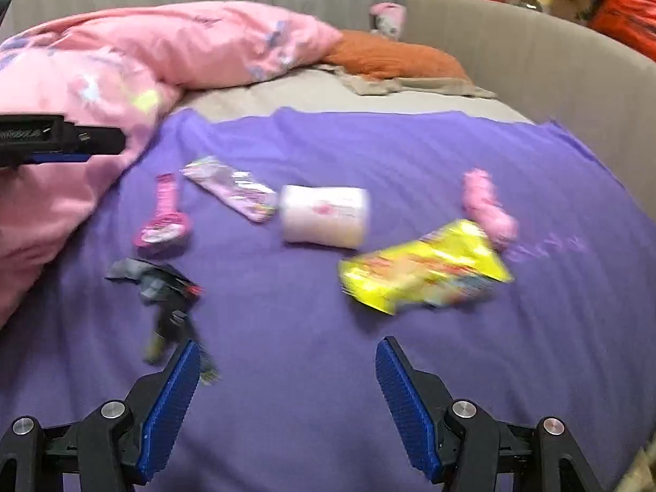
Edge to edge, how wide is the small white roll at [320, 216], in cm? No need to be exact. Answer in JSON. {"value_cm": 5}
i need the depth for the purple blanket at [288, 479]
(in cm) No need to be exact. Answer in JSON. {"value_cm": 14}
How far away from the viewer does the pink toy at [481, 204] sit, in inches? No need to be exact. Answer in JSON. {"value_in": 12}
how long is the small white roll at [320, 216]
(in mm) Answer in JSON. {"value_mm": 71}
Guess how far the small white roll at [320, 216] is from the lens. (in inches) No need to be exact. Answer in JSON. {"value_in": 10}
